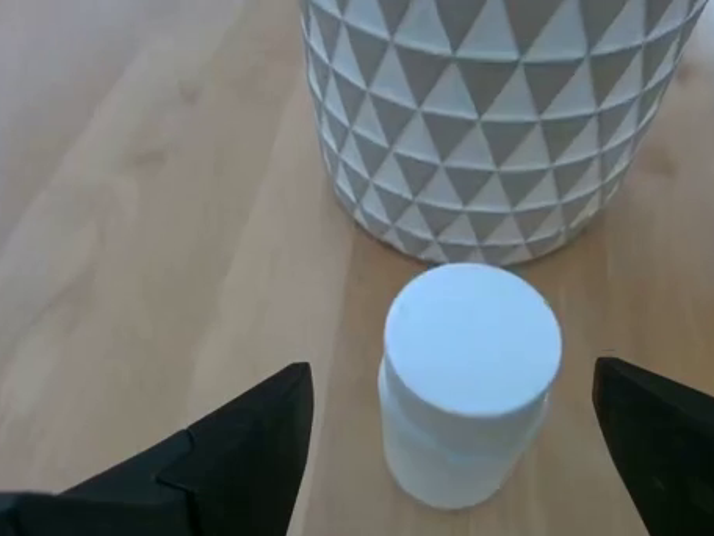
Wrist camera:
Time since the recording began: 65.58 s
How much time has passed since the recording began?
65.58 s

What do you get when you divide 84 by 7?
Dividing 84 by 7 gives 12.

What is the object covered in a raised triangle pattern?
A pot or similar round container

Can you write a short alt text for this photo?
Dark gripper fingers on either side of a small white container on a wooden surface, with a patterned pot behind it.

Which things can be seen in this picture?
A small white capped container, a patterned pot, a wooden surface and two dark gripper fingers are in view.

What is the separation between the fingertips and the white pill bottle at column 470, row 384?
0.014 m.

